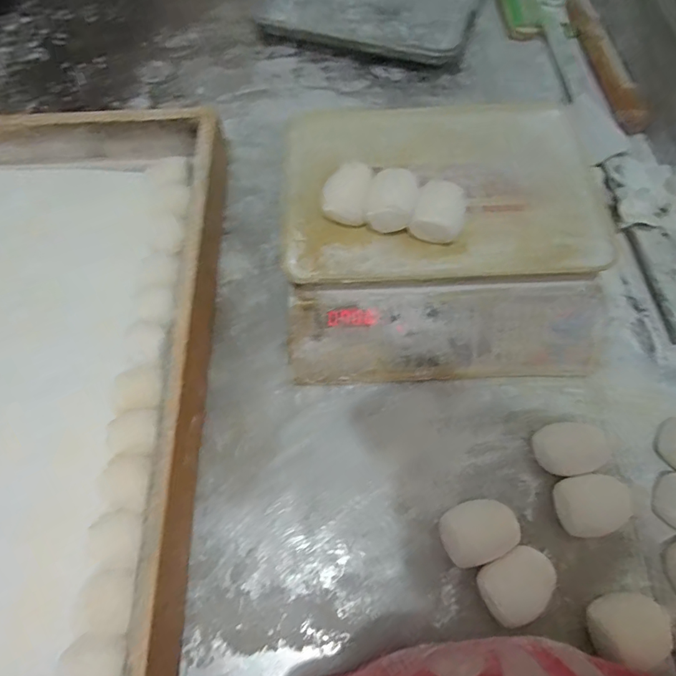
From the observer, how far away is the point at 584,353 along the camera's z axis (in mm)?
483

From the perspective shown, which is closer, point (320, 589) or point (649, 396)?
point (320, 589)

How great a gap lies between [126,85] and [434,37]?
0.499 m

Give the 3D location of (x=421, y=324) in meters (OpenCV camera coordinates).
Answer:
(0.087, -0.014, 0.474)

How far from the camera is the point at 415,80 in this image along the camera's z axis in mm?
719

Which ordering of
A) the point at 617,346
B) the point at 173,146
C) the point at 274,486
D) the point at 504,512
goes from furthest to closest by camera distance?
the point at 173,146
the point at 617,346
the point at 274,486
the point at 504,512

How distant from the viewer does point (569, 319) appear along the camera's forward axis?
47.2 centimetres

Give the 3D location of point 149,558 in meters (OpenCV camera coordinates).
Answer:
(-0.154, 0.180, 0.371)

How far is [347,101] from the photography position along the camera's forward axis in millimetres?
705

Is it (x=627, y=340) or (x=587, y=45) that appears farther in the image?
(x=587, y=45)

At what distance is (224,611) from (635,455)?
0.430 metres

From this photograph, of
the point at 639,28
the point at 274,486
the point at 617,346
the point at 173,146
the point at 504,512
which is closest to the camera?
the point at 504,512

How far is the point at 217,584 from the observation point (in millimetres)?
427

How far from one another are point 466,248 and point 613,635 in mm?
362

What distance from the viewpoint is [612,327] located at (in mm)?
520

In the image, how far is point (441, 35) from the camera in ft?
2.391

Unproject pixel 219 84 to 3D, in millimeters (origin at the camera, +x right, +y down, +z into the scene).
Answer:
(-184, -394, 709)

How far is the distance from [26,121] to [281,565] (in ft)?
2.085

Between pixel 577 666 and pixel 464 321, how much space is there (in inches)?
11.72

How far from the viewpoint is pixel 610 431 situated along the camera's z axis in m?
0.474

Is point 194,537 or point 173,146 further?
point 173,146

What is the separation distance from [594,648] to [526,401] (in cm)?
22.3

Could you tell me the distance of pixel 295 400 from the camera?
0.497 meters
